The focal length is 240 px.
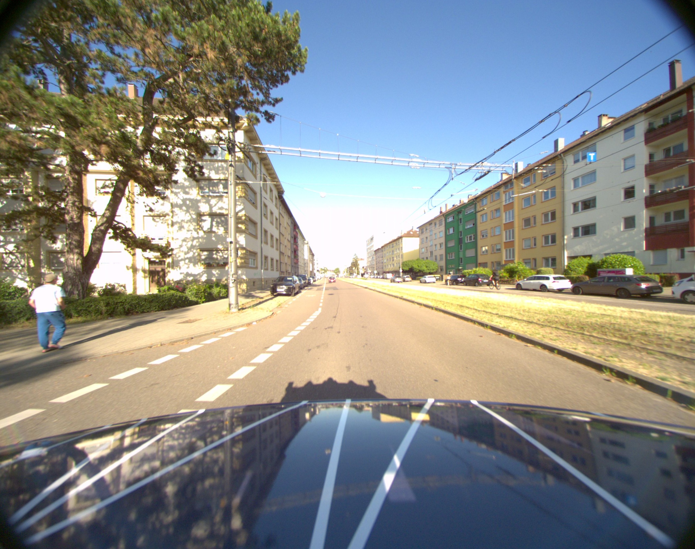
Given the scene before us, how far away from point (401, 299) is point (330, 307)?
13.2 ft

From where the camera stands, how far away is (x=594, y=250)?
83.6ft

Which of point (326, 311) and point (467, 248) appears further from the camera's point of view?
point (467, 248)

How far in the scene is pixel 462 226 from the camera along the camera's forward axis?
50.8 meters

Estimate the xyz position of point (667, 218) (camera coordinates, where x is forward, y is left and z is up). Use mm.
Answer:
(21231, -27752, 5146)

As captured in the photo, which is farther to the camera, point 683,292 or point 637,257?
point 637,257

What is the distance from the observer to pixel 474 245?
45924mm

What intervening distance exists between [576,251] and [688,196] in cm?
918

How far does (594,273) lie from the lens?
77.1 feet

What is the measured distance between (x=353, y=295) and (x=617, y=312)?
13430 millimetres

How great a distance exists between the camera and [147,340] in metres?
6.75

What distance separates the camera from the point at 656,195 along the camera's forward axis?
20673mm

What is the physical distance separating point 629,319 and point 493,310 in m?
3.22

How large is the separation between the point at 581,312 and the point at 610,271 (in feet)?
59.4

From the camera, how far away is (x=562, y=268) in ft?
94.7

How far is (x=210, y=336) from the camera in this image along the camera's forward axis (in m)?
7.21

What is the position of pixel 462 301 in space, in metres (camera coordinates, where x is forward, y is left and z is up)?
(11.07, -5.15, -1.09)

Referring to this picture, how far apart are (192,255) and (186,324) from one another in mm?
15016

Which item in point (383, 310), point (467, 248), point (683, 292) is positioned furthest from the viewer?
point (467, 248)

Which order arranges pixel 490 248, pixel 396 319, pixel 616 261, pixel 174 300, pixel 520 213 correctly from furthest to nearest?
1. pixel 490 248
2. pixel 520 213
3. pixel 616 261
4. pixel 174 300
5. pixel 396 319

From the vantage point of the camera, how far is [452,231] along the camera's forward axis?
2126 inches

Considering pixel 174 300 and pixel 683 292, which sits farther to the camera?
pixel 683 292

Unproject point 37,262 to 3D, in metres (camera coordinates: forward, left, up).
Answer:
(20.16, 25.71, 1.19)
